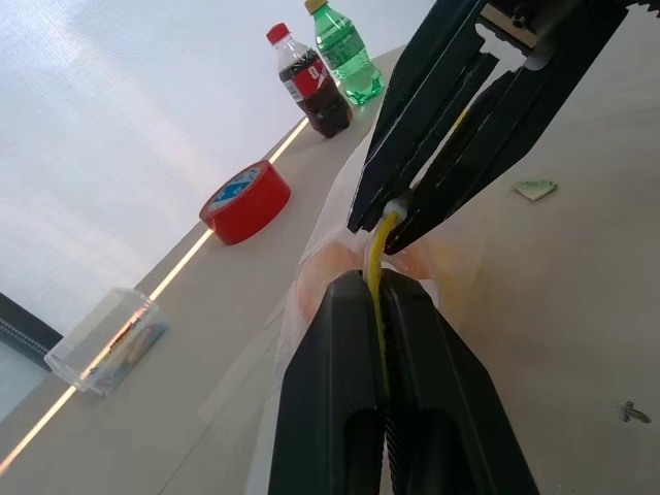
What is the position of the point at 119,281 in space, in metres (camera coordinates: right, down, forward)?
(-0.416, 0.065, 0.789)

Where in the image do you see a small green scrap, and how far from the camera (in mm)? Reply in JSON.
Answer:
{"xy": [535, 188], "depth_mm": 247}

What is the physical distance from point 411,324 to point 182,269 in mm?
542

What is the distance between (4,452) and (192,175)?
562 millimetres

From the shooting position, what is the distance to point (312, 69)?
54.3cm

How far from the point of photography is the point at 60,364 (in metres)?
0.42

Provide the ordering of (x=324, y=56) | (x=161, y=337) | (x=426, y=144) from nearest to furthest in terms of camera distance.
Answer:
(x=426, y=144)
(x=161, y=337)
(x=324, y=56)

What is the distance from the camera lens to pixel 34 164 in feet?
2.21

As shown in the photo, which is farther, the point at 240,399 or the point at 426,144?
the point at 240,399

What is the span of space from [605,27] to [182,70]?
843 mm

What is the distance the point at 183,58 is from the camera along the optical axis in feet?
2.62

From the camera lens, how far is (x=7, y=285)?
2.215ft

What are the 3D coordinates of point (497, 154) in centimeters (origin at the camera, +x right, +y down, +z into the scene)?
(4.2, -2.4, 10.3)

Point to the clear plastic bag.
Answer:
[330, 270]

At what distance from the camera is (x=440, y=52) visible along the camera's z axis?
93mm

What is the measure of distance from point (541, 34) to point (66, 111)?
0.80m

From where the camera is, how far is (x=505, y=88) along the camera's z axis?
100mm

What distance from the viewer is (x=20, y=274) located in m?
0.68
